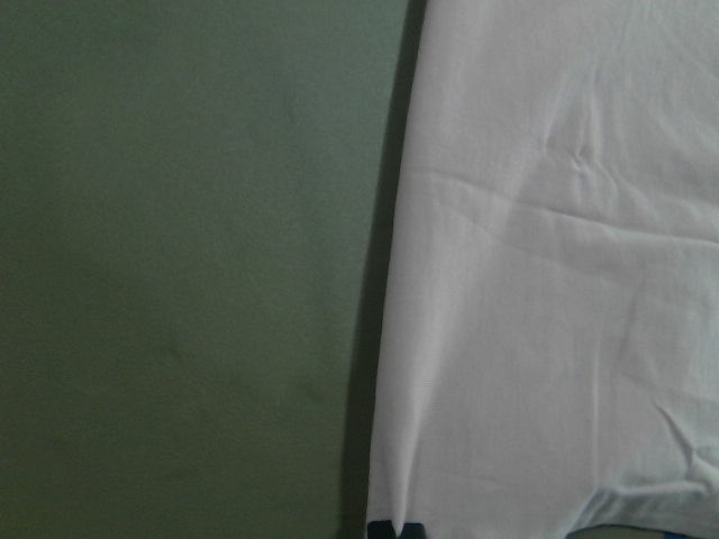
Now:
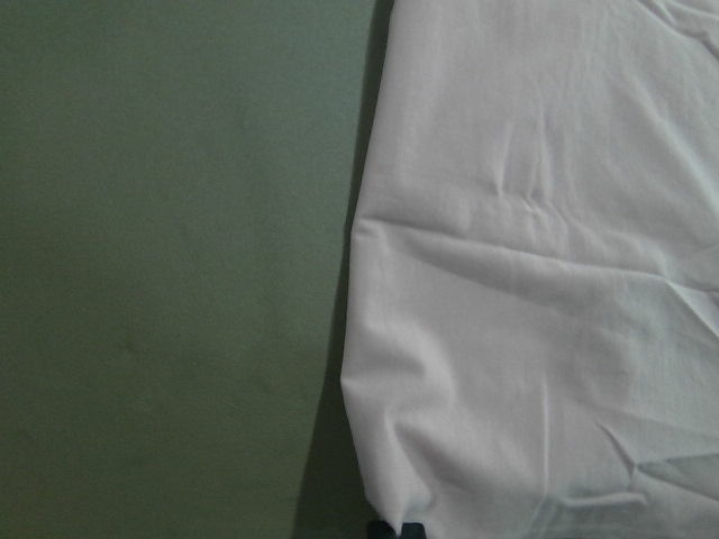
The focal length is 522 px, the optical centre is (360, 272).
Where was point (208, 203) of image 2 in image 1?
[255, 196]
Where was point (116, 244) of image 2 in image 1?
[158, 239]
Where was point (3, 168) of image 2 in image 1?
[40, 157]
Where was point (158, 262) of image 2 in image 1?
[203, 259]
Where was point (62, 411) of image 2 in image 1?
[100, 419]
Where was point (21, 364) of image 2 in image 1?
[58, 368]
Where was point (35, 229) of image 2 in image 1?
[73, 223]
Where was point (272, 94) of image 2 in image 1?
[322, 80]
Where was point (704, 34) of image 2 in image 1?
out of view
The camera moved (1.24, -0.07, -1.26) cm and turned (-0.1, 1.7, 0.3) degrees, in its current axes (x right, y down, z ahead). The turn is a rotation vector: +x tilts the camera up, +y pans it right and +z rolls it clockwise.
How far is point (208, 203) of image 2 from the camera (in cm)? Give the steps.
Match in image 1: (255, 196)
Lens distortion: small
Without the rotation = (255, 196) rotated by (0.1, -1.7, -0.3) degrees = (238, 195)
Shift in x = 238 - 208 = 30 px
Pixels from centre = 238 - 360 = -122 px
Depth = (focal length * move right - pixels from centre * move ahead) / shift = (522 * 1.24 - (-122) * (-1.26)) / 30 = (647.28 - 153.72) / 30 = 493.56 / 30 = 16.5 cm
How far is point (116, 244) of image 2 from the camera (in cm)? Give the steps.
Match in image 1: (158, 239)
Lens distortion: small
Without the rotation = (158, 239) rotated by (0.1, -1.7, -0.3) degrees = (140, 239)
Shift in x = 140 - 116 = 24 px
Pixels from centre = 140 - 360 = -220 px
Depth = (focal length * move right - pixels from centre * move ahead) / shift = (522 * 1.24 - (-220) * (-1.26)) / 24 = (647.28 - 277.2) / 24 = 370.08 / 24 = 15.4 cm
